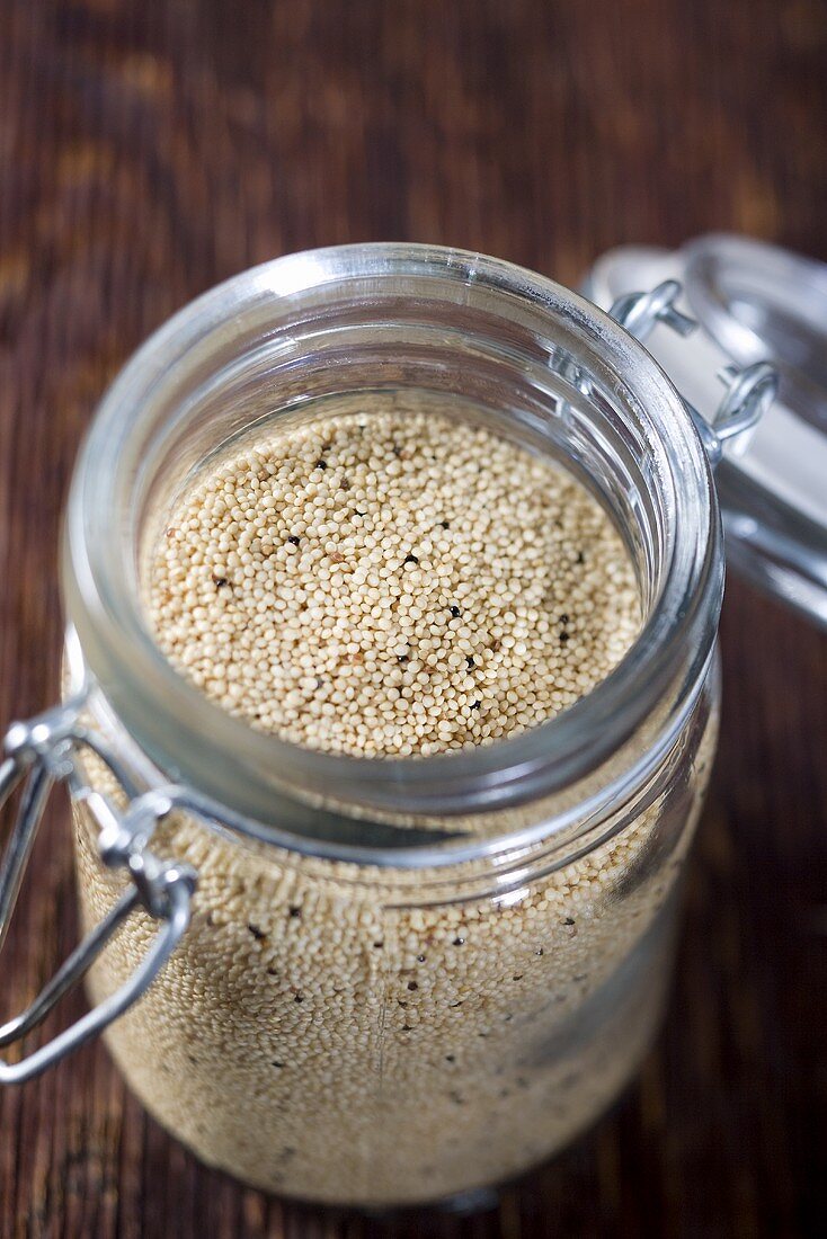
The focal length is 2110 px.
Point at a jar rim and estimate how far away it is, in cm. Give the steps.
Location: (346, 773)
Edges: (63, 560), (718, 590)
Apparent size = √((718 − 63)² + (590 − 560)²) = 656 px
Actual size ≈ 6.5 cm
Distance = focal length × actual size / apparent size = 2110 × 6.5 / 656 = 20.9 cm
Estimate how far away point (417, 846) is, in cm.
20.8
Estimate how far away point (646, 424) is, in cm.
22.7
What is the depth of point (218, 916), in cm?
22.5
